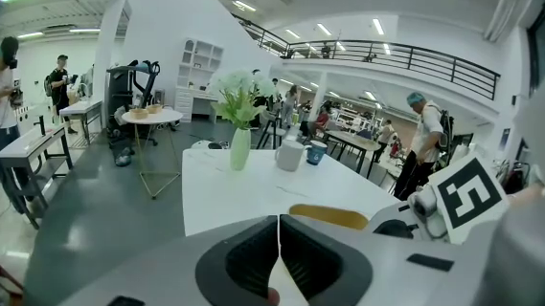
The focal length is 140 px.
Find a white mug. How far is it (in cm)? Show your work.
Location: (289, 154)
Opposite edges: (277, 150), (300, 159)
Apparent size = √((300 − 277)² + (159 − 150)²) = 25 px
Real size ≈ 8.7 cm
Distance = focal length × real size ÷ apparent size = 140 × 8.7 ÷ 25 = 48.7 cm
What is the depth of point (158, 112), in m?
1.012
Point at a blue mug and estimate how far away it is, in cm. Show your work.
Location: (316, 151)
Opposite edges: (313, 163), (319, 141)
Apparent size = √((319 − 313)² + (163 − 141)²) = 23 px
Real size ≈ 9.8 cm
Distance = focal length × real size ÷ apparent size = 140 × 9.8 ÷ 23 = 59.7 cm
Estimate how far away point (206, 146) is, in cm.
161.6
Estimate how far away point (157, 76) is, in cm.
227.5
